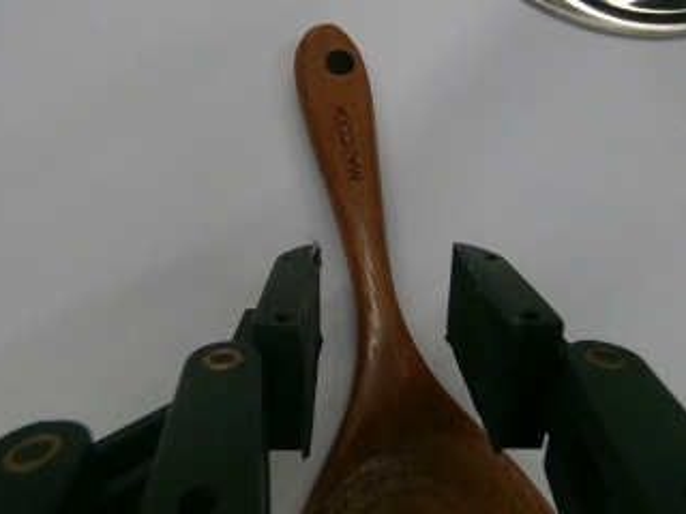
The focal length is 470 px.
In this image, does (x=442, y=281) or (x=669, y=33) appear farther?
(x=669, y=33)

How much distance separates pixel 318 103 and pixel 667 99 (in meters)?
0.125

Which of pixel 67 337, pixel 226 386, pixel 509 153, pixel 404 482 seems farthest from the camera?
pixel 509 153

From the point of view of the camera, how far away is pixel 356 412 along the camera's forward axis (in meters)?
0.104

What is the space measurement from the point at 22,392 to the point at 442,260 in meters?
0.128

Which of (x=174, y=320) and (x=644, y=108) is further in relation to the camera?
(x=644, y=108)

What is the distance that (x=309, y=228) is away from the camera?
146mm

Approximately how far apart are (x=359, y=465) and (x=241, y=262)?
0.070 meters

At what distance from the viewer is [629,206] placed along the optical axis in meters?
0.154

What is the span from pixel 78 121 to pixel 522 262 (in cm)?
15.2

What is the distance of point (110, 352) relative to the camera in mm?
133

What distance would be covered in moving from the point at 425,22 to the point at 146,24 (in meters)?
0.100

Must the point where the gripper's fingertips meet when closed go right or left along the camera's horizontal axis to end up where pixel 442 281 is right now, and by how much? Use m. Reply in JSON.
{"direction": "right", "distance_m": 0.022}

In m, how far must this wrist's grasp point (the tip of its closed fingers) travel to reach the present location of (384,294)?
0.005

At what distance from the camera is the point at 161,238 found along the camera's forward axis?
14.3 cm

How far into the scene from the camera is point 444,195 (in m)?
0.152

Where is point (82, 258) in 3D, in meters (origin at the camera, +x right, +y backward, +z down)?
(-0.079, -0.140, 0.000)

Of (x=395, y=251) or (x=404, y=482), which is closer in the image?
(x=404, y=482)

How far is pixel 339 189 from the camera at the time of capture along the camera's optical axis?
143 mm

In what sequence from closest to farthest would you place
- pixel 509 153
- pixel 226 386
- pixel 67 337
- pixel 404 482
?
pixel 226 386, pixel 404 482, pixel 67 337, pixel 509 153

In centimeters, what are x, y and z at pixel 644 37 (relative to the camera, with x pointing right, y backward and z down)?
(11.3, -17.4, -8.2)

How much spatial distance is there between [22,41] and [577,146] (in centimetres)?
19.5

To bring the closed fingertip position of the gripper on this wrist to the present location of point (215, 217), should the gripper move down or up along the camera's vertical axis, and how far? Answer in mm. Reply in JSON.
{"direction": "up", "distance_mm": 20}

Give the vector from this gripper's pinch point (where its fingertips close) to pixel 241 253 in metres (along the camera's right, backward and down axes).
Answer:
(-0.040, -0.029, -0.009)

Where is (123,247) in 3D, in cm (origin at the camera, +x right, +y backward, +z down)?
(-6.7, -14.2, -0.3)

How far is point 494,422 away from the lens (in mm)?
78

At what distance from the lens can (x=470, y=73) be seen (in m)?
0.166
